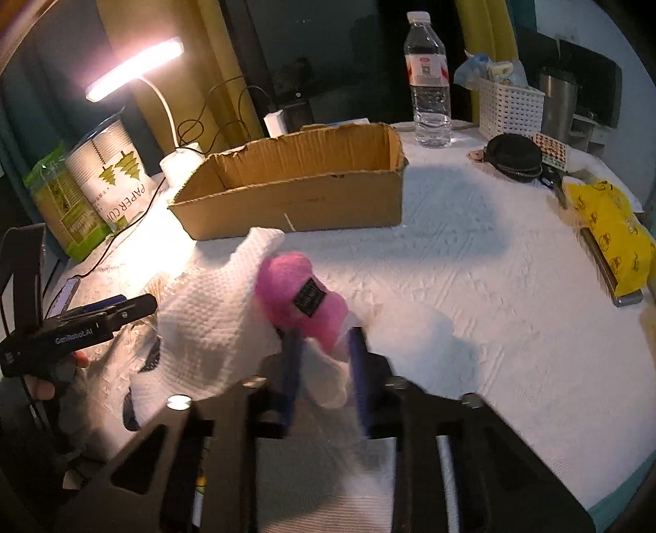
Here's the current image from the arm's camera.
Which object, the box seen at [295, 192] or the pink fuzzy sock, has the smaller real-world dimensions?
the pink fuzzy sock
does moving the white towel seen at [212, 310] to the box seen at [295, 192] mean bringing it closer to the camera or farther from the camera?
farther
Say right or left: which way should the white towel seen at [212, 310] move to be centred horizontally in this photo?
right
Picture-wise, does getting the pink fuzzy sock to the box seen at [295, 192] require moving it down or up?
up
